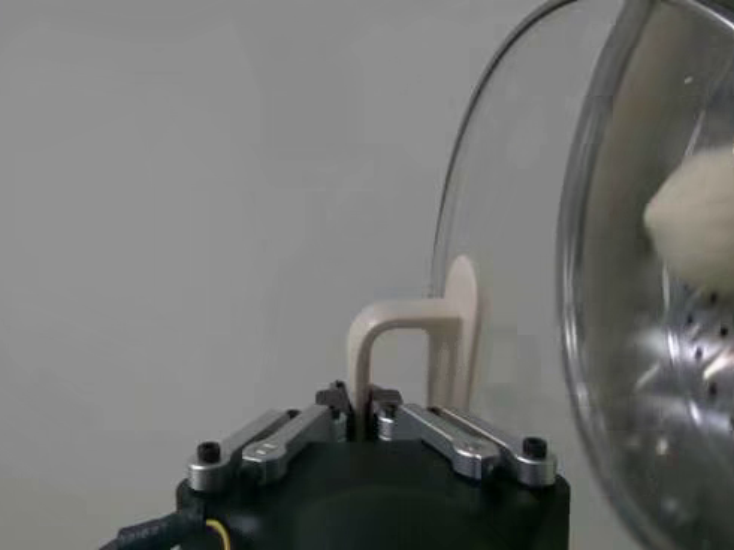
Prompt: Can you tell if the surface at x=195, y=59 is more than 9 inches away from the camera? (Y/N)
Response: Y

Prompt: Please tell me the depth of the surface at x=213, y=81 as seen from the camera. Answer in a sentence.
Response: The surface at x=213, y=81 appears at a camera distance of 19.2 inches.

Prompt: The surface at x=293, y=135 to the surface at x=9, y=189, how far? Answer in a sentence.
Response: A string stretched from the surface at x=293, y=135 to the surface at x=9, y=189 would measure 13.0 inches.

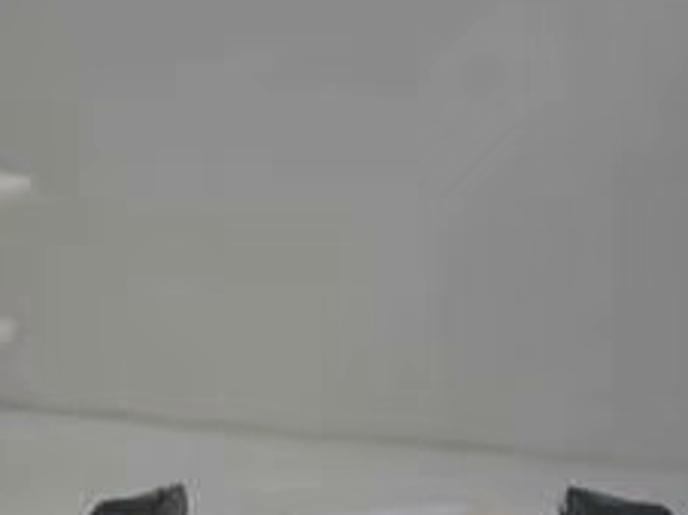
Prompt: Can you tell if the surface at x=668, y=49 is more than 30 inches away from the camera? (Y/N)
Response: N

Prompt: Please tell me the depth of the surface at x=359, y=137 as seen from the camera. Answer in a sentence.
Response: The surface at x=359, y=137 appears at a camera distance of 24.3 inches.

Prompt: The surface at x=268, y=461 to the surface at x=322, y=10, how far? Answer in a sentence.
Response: A string stretched from the surface at x=268, y=461 to the surface at x=322, y=10 would measure 11.0 inches.

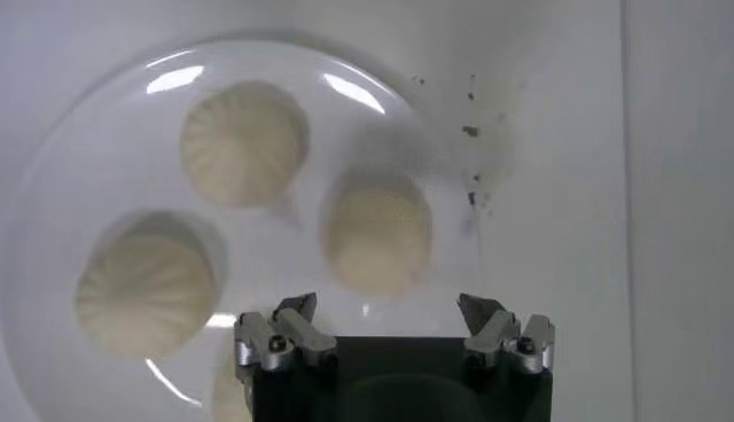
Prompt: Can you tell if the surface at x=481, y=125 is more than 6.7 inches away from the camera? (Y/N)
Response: Y

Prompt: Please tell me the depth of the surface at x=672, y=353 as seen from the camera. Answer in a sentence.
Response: The surface at x=672, y=353 appears at a camera distance of 12.4 inches.

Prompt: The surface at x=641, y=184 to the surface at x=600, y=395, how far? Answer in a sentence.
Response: A string stretched from the surface at x=641, y=184 to the surface at x=600, y=395 would measure 7.0 inches.

